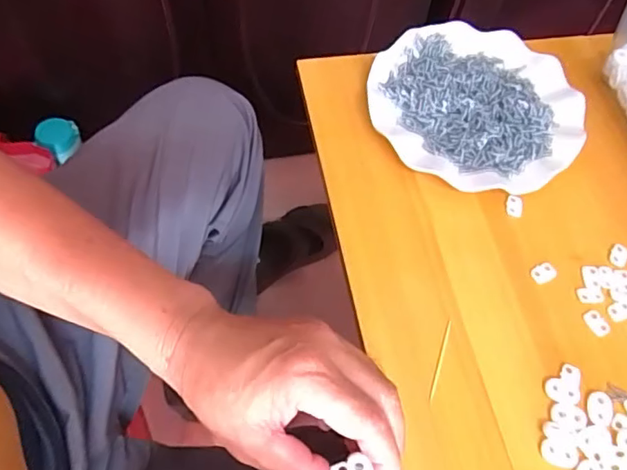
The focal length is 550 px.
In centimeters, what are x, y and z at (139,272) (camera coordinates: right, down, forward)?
(-10.5, 2.3, 33.1)

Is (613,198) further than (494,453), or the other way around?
(613,198)

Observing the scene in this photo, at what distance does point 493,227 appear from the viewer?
43.2 centimetres

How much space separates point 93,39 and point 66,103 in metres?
0.114

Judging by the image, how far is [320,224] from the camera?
924 millimetres

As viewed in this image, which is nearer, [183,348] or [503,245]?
[183,348]

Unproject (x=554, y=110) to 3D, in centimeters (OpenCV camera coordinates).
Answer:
(21.3, -10.9, 48.1)

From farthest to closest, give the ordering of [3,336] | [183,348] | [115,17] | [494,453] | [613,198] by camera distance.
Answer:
[115,17], [613,198], [3,336], [494,453], [183,348]

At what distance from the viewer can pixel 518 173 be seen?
1.442 ft

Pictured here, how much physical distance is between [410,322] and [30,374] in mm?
280

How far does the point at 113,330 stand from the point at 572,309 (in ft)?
1.050

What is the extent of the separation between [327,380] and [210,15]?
2.008ft

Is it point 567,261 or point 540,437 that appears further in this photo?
point 567,261

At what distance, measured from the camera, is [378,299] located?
0.397 m

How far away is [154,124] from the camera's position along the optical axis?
495mm

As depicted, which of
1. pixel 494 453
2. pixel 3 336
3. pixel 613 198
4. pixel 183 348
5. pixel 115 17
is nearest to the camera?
pixel 183 348

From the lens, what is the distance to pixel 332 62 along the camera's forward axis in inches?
20.23

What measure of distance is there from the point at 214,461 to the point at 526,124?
397mm

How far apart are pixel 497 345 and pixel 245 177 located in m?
0.287

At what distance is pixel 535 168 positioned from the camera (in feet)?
1.445

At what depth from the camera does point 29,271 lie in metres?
0.321

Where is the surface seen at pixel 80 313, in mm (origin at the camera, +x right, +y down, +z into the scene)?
(-136, 46, 319)

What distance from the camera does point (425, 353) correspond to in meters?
0.381
